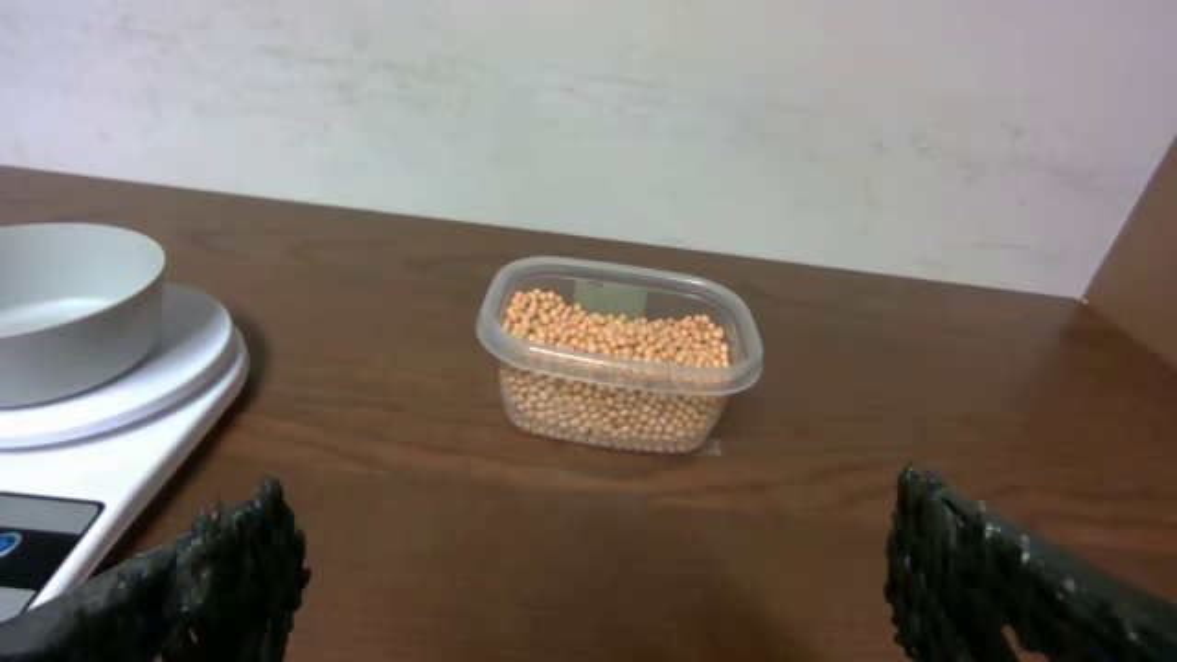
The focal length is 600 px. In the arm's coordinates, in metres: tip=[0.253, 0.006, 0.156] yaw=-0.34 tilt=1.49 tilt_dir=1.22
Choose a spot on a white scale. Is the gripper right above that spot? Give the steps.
White scale: pixel (96, 447)
Going straight down, the gripper lands: below the image
Error right in the image ≈ -0.218 m
Error up in the image ≈ 0.148 m
Image right, in the arm's axes = (cos(yaw), sin(yaw)) = (cos(-0.34), sin(-0.34)) = (0.943, -0.333)
Image up, in the arm's axes = (-sin(yaw), cos(yaw)) = (0.333, 0.943)
Move = error right × image right + error up × image up = -0.218 × (0.943, -0.333) + 0.148 × (0.333, 0.943) = (-0.156, 0.212) m
Goal = tip + move = (0.253, 0.006) + (-0.156, 0.212) = (0.097, 0.218) m
Distance to move = √((-0.156)² + 0.212²) = 0.263 m
Lined up (within 0.02 m)? 0.263 ≥ 0.02, so no
